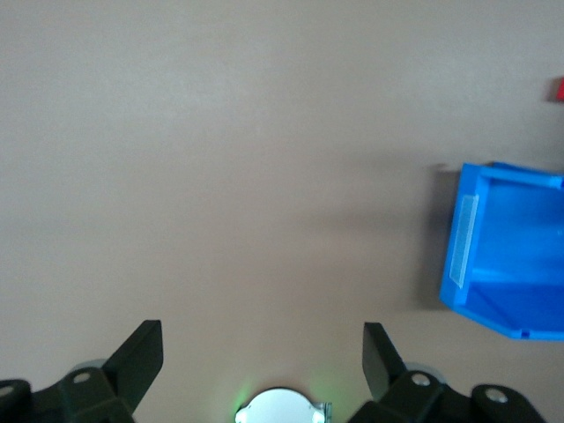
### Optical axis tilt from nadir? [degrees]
15

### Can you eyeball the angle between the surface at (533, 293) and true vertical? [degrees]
4

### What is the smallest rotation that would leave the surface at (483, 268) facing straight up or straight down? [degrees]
2

